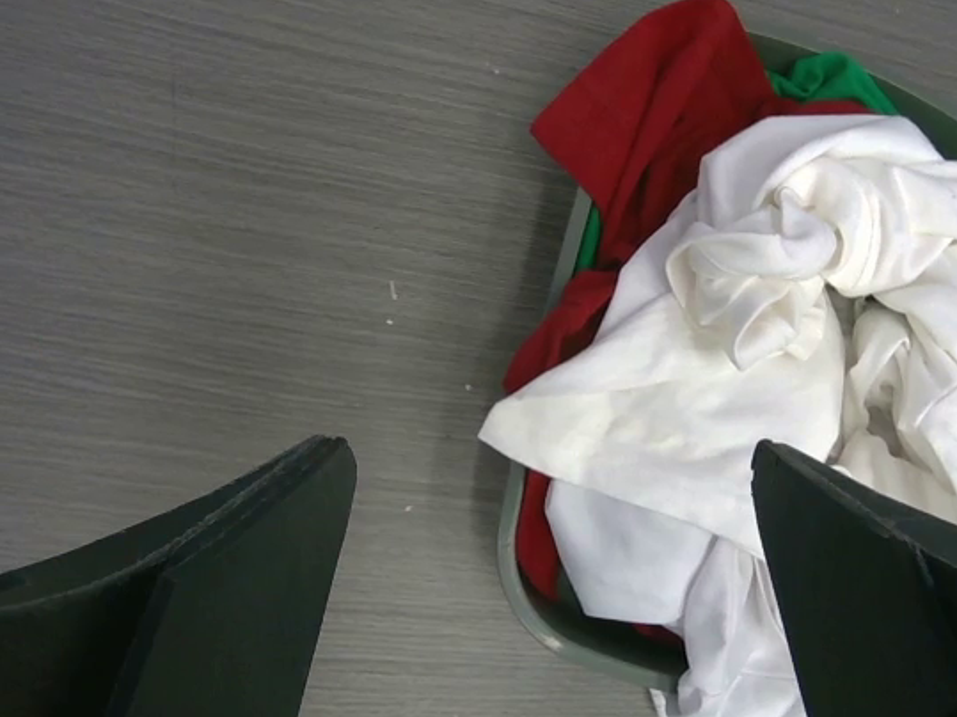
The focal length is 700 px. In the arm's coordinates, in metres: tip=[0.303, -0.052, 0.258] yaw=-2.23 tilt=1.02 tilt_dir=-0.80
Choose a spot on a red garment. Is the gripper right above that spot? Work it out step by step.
Red garment: at (645, 87)
Where the gripper would land: (453, 456)
Offset right in the image ≈ 0.083 m
Offset up in the image ≈ 0.181 m
Image right, in the arm's axes = (cos(yaw), sin(yaw)) = (cos(-2.23), sin(-2.23)) = (-0.612, -0.790)
Image up, in the arm's axes = (-sin(yaw), cos(yaw)) = (0.790, -0.612)
Move = offset right × image right + offset up × image up = 0.083 × (-0.612, -0.790) + 0.181 × (0.790, -0.612) = (0.092, -0.176) m
Target = tip + move = (0.303, -0.052) + (0.092, -0.176) = (0.395, -0.228) m
Length of the move = √(0.092² + (-0.176)²) = 0.199 m
Lined up (within 0.02 m)? 0.199 ≥ 0.02, so no
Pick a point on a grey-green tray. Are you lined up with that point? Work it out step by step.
Grey-green tray: at (531, 600)
Where the gripper would land: (453, 456)
Offset right in the image ≈ 0.034 m
Offset up in the image ≈ -0.070 m
Image right, in the arm's axes = (cos(yaw), sin(yaw)) = (cos(-2.23), sin(-2.23)) = (-0.612, -0.790)
Image up, in the arm's axes = (-sin(yaw), cos(yaw)) = (0.790, -0.612)
Move = offset right × image right + offset up × image up = 0.034 × (-0.612, -0.790) + (-0.070) × (0.790, -0.612) = (-0.076, 0.016) m
Target = tip + move = (0.303, -0.052) + (-0.076, 0.016) = (0.227, -0.036) m
Length of the move = √((-0.076)² + 0.016²) = 0.078 m
Lined up (within 0.02 m)? 0.078 ≥ 0.02, so no
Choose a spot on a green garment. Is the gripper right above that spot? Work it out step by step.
Green garment: at (831, 78)
Where the gripper would land: (453, 456)
Offset right in the image ≈ 0.197 m
Offset up in the image ≈ 0.207 m
Image right, in the arm's axes = (cos(yaw), sin(yaw)) = (cos(-2.23), sin(-2.23)) = (-0.612, -0.790)
Image up, in the arm's axes = (-sin(yaw), cos(yaw)) = (0.790, -0.612)
Move = offset right × image right + offset up × image up = 0.197 × (-0.612, -0.790) + 0.207 × (0.790, -0.612) = (0.043, -0.282) m
Target = tip + move = (0.303, -0.052) + (0.043, -0.282) = (0.346, -0.334) m
Length of the move = √(0.043² + (-0.282)²) = 0.285 m
Lined up (within 0.02 m)? 0.285 ≥ 0.02, so no
